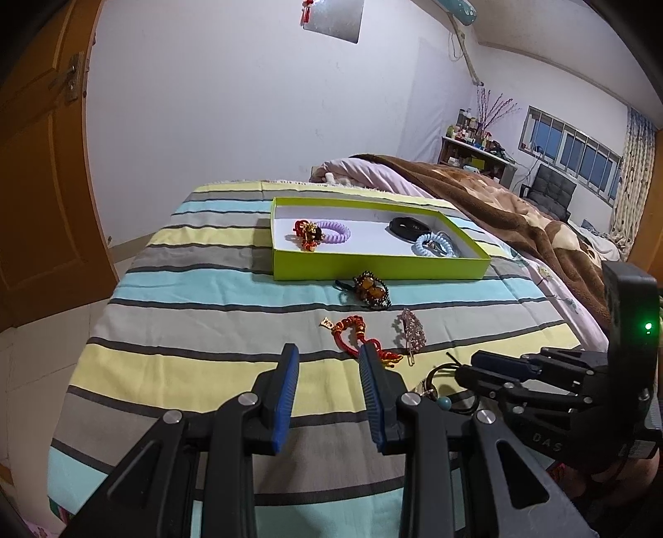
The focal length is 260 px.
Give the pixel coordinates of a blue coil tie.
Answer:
(435,245)

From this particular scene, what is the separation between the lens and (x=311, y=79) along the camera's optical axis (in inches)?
42.39

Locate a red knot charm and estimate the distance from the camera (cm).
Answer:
[356, 335], 20.2 cm

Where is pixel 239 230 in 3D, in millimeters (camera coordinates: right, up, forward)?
(-115, 71, 317)

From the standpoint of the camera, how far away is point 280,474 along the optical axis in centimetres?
11.3

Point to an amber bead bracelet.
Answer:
(371, 290)

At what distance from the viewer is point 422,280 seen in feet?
0.933

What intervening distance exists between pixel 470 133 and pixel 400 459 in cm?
290.6

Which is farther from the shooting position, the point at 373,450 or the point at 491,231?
the point at 491,231

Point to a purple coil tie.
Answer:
[334,232]

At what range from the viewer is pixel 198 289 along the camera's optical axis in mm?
221

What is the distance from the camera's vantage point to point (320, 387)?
6.53 inches

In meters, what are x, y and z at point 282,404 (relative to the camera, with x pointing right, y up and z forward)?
(-0.015, -0.041, 0.079)

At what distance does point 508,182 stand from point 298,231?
2.573 meters

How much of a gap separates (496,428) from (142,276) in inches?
11.93

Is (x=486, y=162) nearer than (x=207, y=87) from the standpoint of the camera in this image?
No

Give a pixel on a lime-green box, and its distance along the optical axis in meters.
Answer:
[373, 265], 0.255 meters

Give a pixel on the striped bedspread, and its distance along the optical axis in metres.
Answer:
(187, 331), 0.182 metres

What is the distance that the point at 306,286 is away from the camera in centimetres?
24.7

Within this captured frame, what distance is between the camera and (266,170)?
1303 millimetres

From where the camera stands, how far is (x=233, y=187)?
447 millimetres

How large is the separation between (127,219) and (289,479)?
1369 mm

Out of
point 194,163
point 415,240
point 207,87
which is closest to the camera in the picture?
point 415,240
